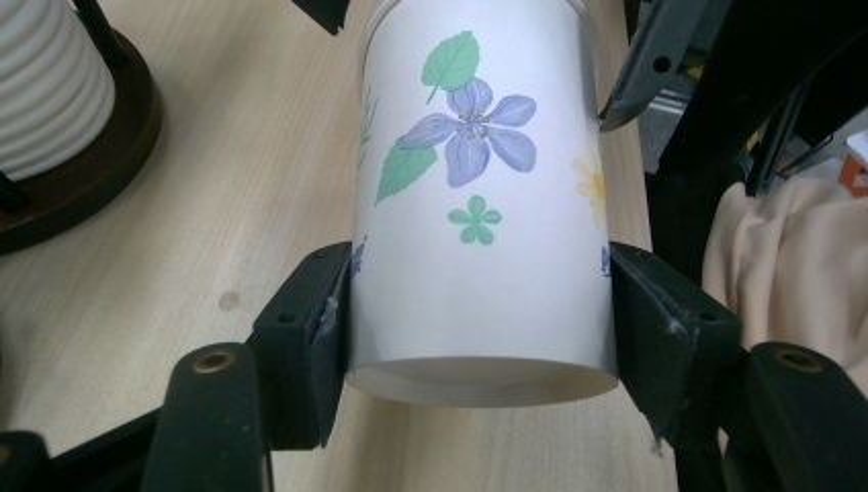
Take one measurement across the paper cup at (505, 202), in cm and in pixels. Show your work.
True size ≈ 4.4 cm
Opposite edges: (359, 202), (602, 202)
Size in pixels = 602 − 359 = 243 px
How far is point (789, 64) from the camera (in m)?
0.32
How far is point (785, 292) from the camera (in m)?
0.22
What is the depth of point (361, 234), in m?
0.08
